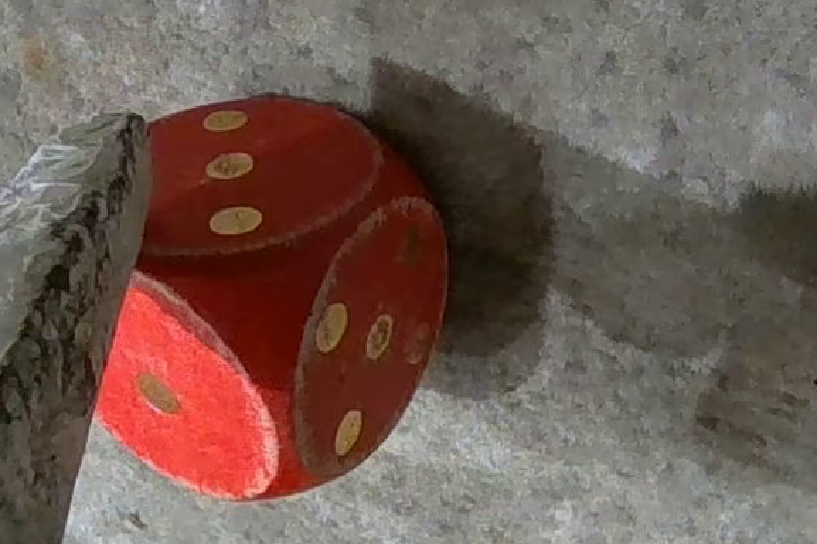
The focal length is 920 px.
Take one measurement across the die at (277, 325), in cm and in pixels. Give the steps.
Physical size ≈ 6.3 cm
Endpoints: (245, 500), (319, 104)
Apparent size = √((319 − 245)² + (500 − 104)²) = 403 px
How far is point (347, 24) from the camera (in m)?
0.148
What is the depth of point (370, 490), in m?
0.211
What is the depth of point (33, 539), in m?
0.084
